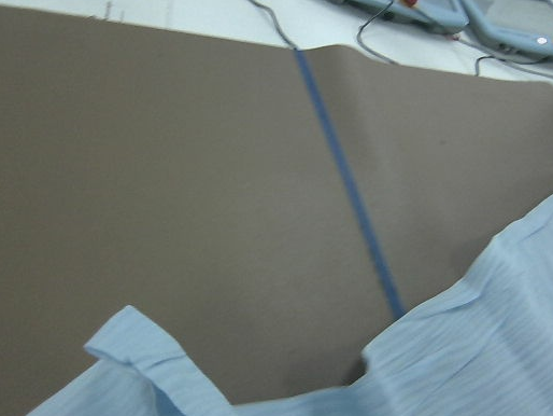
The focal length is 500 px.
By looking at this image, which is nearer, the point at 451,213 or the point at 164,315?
the point at 164,315

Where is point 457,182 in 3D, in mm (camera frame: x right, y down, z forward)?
(156, -22, 432)

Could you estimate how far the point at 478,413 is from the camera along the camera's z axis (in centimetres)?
28.6

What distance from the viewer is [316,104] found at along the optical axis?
0.437 metres

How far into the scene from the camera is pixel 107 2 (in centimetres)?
62.0

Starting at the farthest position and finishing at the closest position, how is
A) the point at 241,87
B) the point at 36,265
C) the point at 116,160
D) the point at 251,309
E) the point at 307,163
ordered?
the point at 241,87, the point at 307,163, the point at 116,160, the point at 251,309, the point at 36,265

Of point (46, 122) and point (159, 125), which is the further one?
point (159, 125)

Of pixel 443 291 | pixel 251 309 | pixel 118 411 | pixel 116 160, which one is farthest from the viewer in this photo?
pixel 443 291

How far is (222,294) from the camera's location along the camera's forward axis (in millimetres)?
286

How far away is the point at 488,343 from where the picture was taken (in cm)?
32.0

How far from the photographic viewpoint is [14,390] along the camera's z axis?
22.1 centimetres

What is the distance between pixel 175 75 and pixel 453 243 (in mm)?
252

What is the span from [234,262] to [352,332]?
0.082 meters

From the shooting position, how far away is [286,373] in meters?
0.268

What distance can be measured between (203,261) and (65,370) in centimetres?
9.5

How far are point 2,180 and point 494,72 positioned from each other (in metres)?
0.803

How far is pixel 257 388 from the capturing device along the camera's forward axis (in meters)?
0.258

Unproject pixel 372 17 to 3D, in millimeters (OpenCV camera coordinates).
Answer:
(156, -308, 814)

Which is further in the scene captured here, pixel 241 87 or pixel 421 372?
pixel 241 87

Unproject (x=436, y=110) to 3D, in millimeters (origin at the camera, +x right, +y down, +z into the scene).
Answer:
(158, -96, 496)

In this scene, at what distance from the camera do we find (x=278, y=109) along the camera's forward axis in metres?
0.415

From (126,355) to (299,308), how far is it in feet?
0.410

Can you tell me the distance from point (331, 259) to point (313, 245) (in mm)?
15
